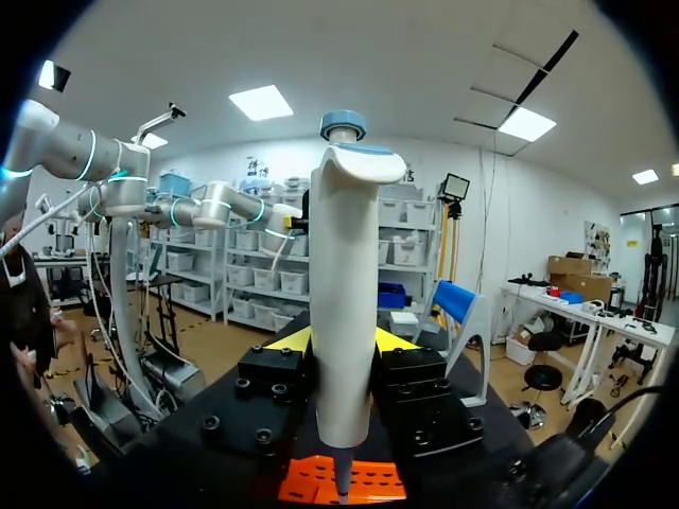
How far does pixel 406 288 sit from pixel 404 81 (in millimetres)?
2296

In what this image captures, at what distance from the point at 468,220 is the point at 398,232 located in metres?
1.004

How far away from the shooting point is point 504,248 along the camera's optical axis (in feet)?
8.100

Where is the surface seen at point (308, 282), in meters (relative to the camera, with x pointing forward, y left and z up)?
(2.446, 0.398, -0.382)

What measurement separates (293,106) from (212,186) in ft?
6.492

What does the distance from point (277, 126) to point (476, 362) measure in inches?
147.46

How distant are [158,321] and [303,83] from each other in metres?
3.169

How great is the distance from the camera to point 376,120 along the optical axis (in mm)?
2370

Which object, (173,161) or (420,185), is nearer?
(420,185)

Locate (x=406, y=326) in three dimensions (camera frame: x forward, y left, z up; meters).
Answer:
(0.844, -0.254, -0.316)

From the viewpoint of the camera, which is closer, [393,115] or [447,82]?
[447,82]

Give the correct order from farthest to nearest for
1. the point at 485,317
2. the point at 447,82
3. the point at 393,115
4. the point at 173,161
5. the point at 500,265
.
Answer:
the point at 173,161
the point at 500,265
the point at 393,115
the point at 447,82
the point at 485,317

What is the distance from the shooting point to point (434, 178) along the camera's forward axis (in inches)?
103.25

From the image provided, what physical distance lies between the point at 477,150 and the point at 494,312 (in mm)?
2270

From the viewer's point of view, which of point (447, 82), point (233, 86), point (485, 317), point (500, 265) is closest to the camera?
point (485, 317)

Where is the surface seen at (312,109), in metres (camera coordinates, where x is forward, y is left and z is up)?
(2.217, 0.366, 1.599)

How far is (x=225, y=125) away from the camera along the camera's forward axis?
2.444m

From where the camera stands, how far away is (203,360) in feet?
5.030

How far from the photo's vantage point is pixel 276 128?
2668 millimetres

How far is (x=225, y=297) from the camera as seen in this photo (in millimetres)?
2451

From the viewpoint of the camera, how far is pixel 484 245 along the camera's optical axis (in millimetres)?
2512

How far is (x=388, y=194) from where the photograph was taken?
2690mm

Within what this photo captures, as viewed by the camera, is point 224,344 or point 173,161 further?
point 173,161
